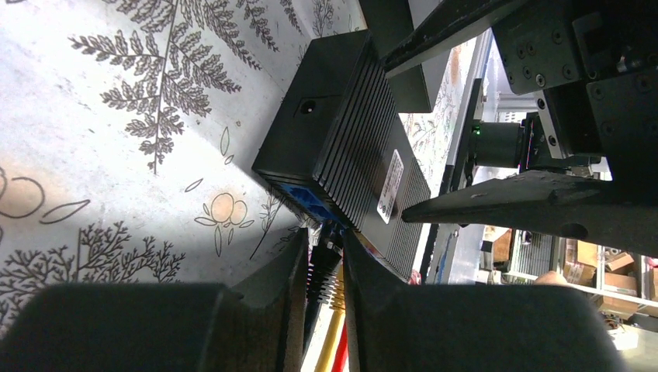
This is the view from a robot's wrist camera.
Quick one: depth of point 571,131? Answer in a sentence. -> Point 571,131 has a depth from the camera of 16.3 centimeters.
I want to know how far point 491,204 is from the camera. Answer in a sentence. -> The photo places point 491,204 at a depth of 14.6 centimeters.
How far is point 483,15 from me, looking through this camera? Answer in a sentence. -> Along the camera's viewing axis, point 483,15 is 12.3 centimeters out.
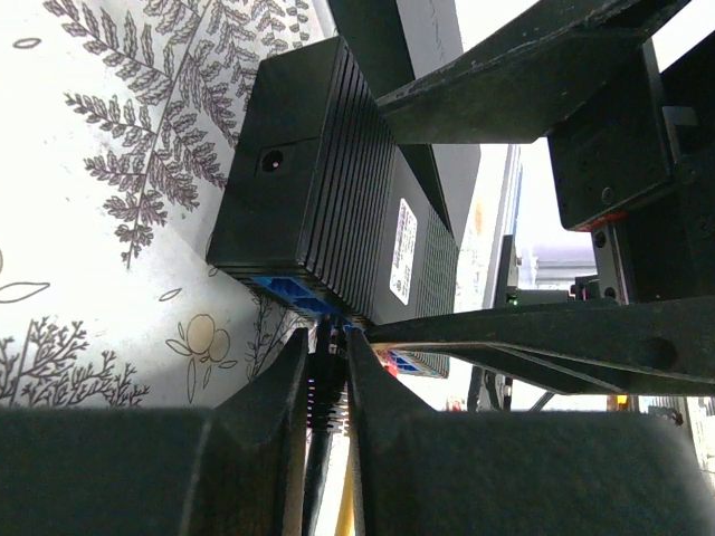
Quick one: depth of point 167,333? Answer in a sentence. -> Point 167,333 has a depth from the camera of 10.7 centimeters.
I want to know how far point 73,351 is from the camera. Answer in a sentence. -> The photo places point 73,351 at a depth of 8.6 centimeters.
How far is point 371,134 from me, looking through this camera? Answer in a sentence. -> Along the camera's viewing axis, point 371,134 is 14.9 centimeters out.
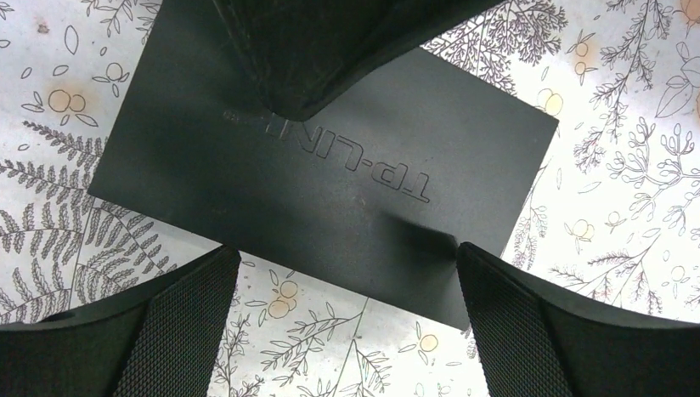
Quick one: depth of point 284,99? Answer in a sentence. -> Point 284,99 has a depth from the camera of 8.6 centimeters.
I want to know how far point 76,327 is from the camera. Answer in a sentence. -> The photo places point 76,327 at a depth of 6.1 centimeters.
How far is point 185,310 from me, looking through this camera? Answer in a sentence. -> Along the camera's viewing axis, point 185,310 is 10.0 centimeters out.
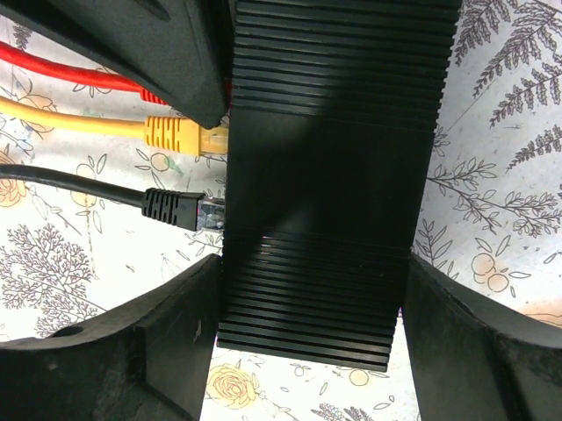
Quick one: depth of point 178,81? Answer in a sentence. -> Point 178,81 has a depth from the camera of 11.9 centimeters.
I want to know how far point 248,219 is from the camera. Answer in a sentence. -> The photo places point 248,219 at a depth of 13.1 centimeters.
How far is point 463,300 from me, looking through this camera? Answer in a sentence. -> Along the camera's viewing axis, point 463,300 is 9.0 centimeters out.
